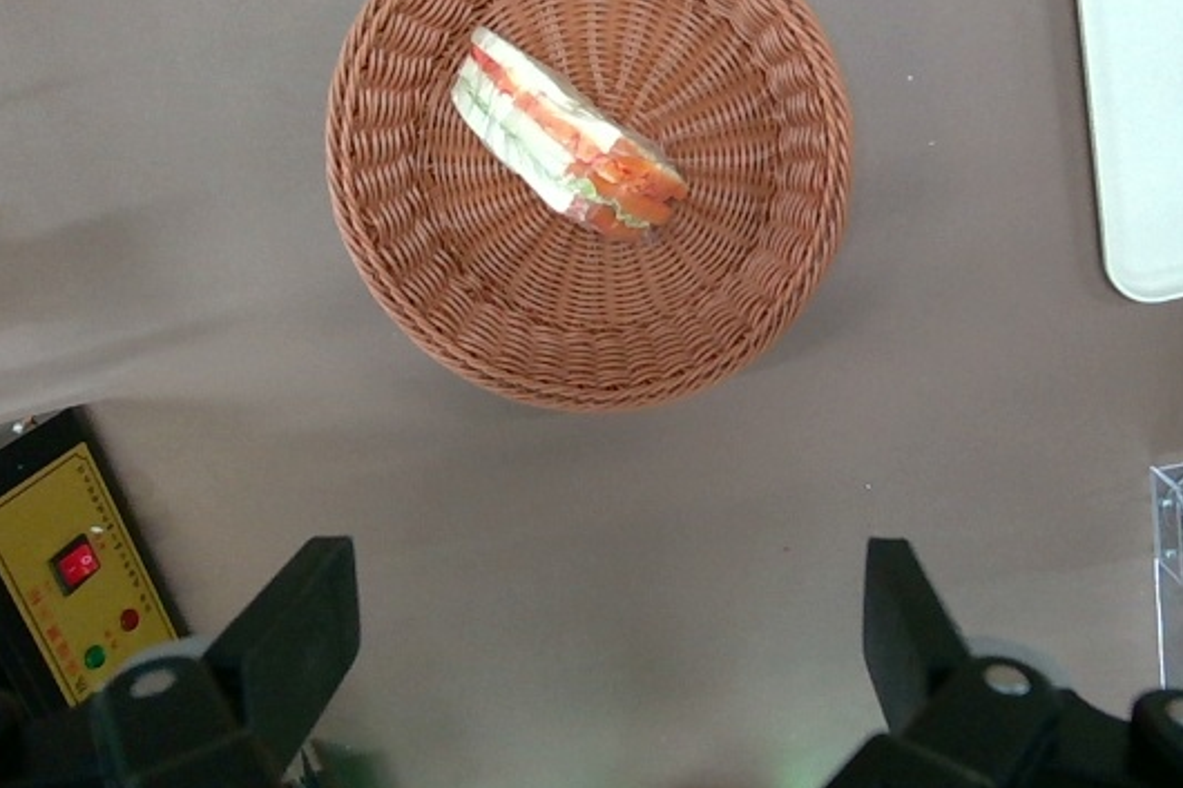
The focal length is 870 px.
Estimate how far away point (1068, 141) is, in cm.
54.1
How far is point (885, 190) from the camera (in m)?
0.55
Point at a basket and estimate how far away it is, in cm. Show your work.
Location: (664, 16)
Endpoints: (329, 148), (849, 148)
Span in the image = 849 - 329 = 520 px
Physical span ≈ 28.9 cm
Distance = focal length × physical span / span in the image = 870 × 28.9 / 520 = 48.4 cm
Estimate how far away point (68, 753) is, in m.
0.10
